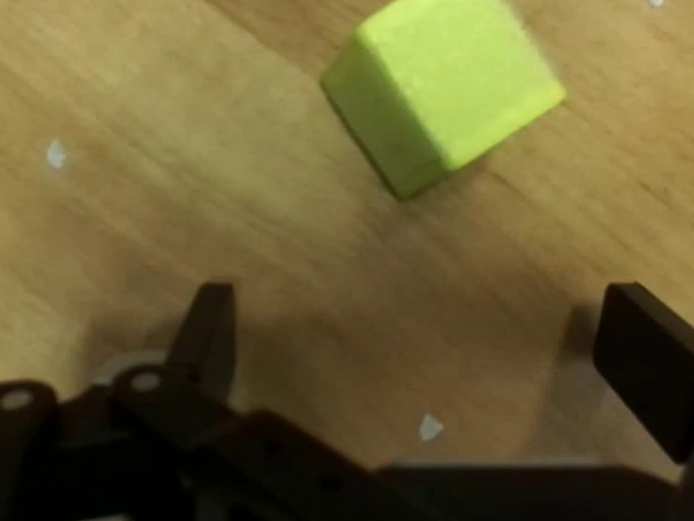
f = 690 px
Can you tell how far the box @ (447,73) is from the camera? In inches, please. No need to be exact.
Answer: 5
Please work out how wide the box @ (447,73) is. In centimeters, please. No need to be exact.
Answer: 4
